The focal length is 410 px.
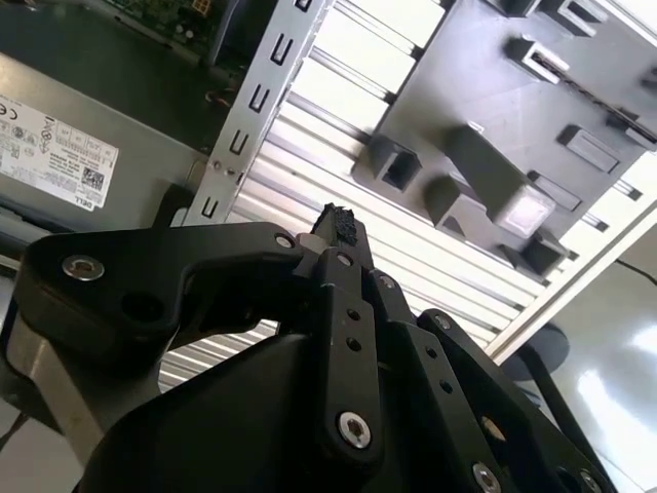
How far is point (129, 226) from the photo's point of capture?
22.5 centimetres

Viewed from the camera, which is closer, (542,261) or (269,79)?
(269,79)

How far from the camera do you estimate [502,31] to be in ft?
1.005

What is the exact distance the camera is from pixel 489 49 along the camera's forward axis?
1.027ft

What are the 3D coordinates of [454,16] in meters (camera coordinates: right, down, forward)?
(0.095, -0.172, 0.302)

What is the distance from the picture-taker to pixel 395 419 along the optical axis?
0.259 feet

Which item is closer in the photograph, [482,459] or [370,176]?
[482,459]

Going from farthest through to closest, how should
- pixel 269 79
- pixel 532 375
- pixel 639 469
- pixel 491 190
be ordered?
pixel 639 469
pixel 532 375
pixel 491 190
pixel 269 79

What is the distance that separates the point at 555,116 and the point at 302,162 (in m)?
0.219

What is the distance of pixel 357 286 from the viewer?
0.109 m

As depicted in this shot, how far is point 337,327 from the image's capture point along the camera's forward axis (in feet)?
0.277

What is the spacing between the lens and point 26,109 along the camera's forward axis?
0.192 meters

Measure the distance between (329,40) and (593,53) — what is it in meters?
0.206

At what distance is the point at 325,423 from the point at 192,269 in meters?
0.042

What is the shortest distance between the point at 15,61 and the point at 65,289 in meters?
0.177

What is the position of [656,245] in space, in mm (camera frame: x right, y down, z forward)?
(1105, 1, 1350)

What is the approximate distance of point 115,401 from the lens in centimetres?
6.4

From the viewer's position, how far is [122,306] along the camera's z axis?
2.68 inches

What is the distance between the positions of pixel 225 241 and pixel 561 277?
440 mm

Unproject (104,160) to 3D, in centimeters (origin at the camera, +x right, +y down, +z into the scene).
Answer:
(-11.4, -4.3, 20.5)

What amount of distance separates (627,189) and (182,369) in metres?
0.514

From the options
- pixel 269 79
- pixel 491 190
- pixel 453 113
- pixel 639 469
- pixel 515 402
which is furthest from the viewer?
pixel 639 469

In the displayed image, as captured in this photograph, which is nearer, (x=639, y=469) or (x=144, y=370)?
(x=144, y=370)
